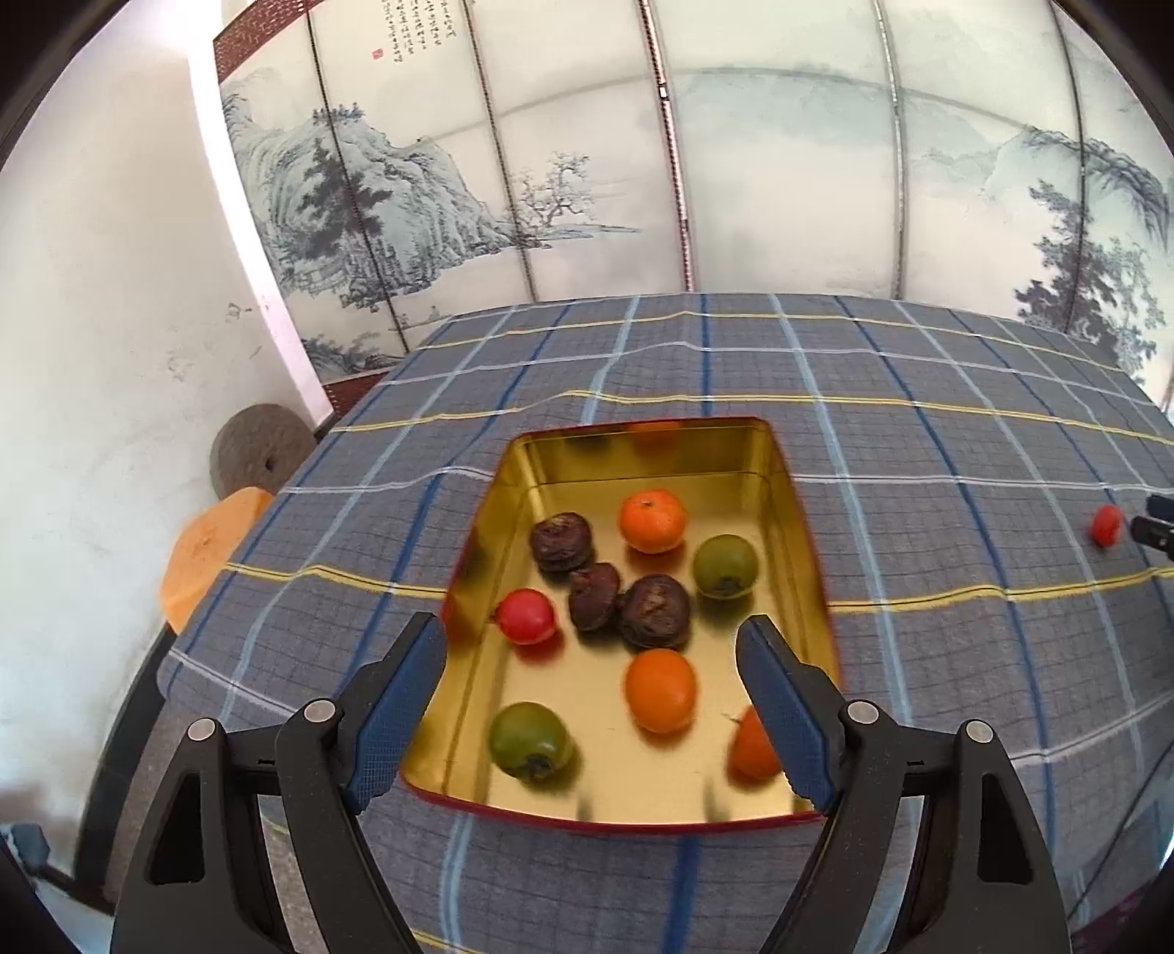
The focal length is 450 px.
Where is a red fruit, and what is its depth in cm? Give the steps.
Pixel: (523, 614)
Endpoints: (508, 593), (544, 639)
Size in the image = sqrt((544 - 508)^2 + (639 - 593)^2) = 58 px
Physical size: about 3.0 cm
Depth = focal length * physical size / size in the image = 450 * 3.0 / 58 = 23.3 cm
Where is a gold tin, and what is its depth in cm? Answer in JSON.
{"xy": [625, 776], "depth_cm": 17.9}
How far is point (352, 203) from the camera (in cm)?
103.9
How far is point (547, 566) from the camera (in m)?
0.27
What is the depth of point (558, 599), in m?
0.26
